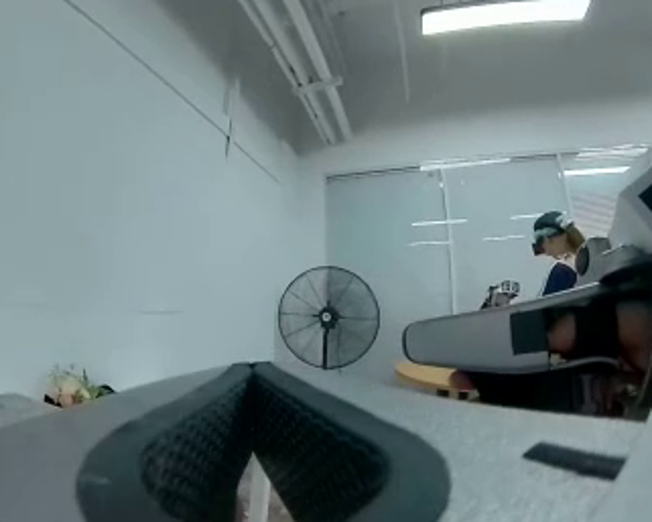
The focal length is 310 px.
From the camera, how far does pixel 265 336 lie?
2.33 meters

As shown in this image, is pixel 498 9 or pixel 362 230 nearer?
pixel 498 9

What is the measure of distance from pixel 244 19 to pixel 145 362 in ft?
8.60

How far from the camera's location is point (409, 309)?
2.77m

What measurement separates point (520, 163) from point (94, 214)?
3.29 metres

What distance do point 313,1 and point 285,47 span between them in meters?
0.56

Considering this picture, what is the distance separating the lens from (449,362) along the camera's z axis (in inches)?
6.22

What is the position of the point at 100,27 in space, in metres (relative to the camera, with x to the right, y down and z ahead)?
(-0.858, -0.937, 0.785)

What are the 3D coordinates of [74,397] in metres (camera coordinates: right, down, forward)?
(-0.730, 0.455, 0.711)

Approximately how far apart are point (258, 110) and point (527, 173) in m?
2.47

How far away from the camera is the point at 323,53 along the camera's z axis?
188.1 centimetres

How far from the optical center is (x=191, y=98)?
1.41 m

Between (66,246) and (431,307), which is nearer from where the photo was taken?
(66,246)

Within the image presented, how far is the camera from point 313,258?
296.2 centimetres

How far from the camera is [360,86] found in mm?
3105

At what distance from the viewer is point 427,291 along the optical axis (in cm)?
276.0

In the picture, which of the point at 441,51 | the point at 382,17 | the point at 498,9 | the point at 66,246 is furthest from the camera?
the point at 441,51

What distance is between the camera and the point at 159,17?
1106 millimetres

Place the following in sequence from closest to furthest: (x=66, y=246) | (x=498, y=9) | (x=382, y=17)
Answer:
(x=66, y=246) → (x=498, y=9) → (x=382, y=17)

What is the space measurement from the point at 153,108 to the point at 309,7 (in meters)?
1.40

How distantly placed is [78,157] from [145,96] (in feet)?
1.60

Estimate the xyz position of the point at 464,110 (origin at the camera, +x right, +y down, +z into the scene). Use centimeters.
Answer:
(143.5, -142.8, 284.0)

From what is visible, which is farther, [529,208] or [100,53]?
[529,208]
